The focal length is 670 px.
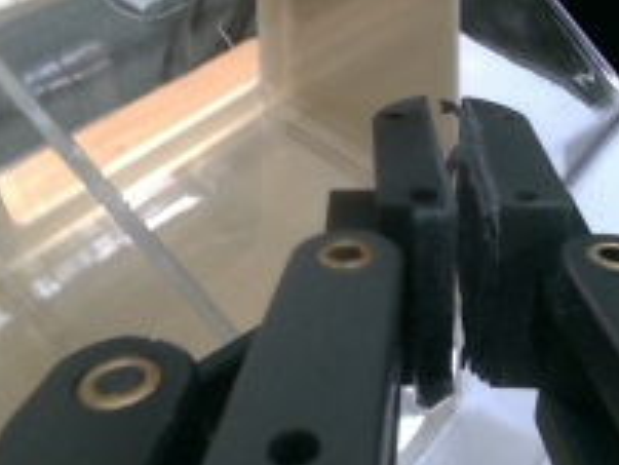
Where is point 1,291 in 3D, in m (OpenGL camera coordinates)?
(-0.100, -0.019, -0.236)

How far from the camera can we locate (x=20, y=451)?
59 mm

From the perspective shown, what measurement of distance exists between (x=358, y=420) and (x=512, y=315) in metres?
0.039

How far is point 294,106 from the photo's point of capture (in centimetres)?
29.1

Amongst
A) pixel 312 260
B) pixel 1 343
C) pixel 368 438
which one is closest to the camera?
pixel 368 438

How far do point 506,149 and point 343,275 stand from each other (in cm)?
3.6

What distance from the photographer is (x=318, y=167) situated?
274 millimetres

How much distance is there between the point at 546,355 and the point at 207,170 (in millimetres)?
201

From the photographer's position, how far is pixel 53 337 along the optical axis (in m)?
0.231

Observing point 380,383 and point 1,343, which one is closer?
point 380,383

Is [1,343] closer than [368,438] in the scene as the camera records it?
No

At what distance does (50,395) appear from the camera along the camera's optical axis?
0.065 metres

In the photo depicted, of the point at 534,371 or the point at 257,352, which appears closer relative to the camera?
the point at 257,352

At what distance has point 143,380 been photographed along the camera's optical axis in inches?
2.68

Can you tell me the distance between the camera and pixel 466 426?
32.5 cm

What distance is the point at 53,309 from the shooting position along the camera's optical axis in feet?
0.771

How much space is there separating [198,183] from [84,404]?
20.6 centimetres

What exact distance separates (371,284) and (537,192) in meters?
0.028

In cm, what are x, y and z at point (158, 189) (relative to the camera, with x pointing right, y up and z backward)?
(-5.6, 1.6, -26.1)

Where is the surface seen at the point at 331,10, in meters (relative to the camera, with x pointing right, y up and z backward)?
(0.009, 0.086, -0.257)

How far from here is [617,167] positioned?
45.6 centimetres

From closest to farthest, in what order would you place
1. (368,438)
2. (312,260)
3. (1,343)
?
1. (368,438)
2. (312,260)
3. (1,343)

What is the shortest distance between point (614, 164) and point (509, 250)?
16.76 inches
